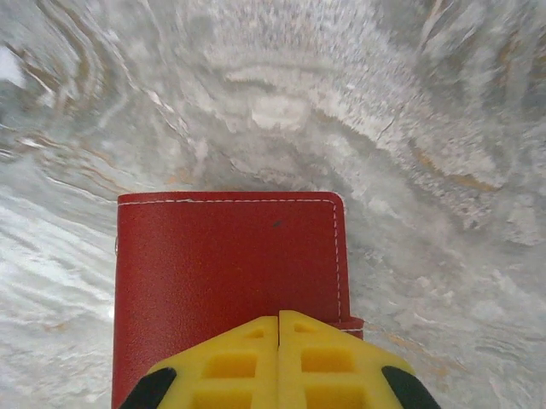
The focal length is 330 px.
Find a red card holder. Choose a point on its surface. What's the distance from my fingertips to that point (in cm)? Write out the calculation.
Where the fingertips would meet: pixel (277, 330), depth ≈ 9.3 cm
Red card holder: pixel (211, 262), depth ≈ 10.3 cm
Forward = object depth − fingertip depth = 10.3 − 9.3 = 1.0 cm
Right of the fingertips ≈ -2.1 cm
Down from the fingertips ≈ -1.8 cm
Distance = √(forward² + right² + down²) = √(1.0² + (-2.1)² + (-1.8)²) = 2.9 cm
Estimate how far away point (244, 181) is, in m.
0.145
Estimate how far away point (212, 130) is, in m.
0.145
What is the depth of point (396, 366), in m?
0.063
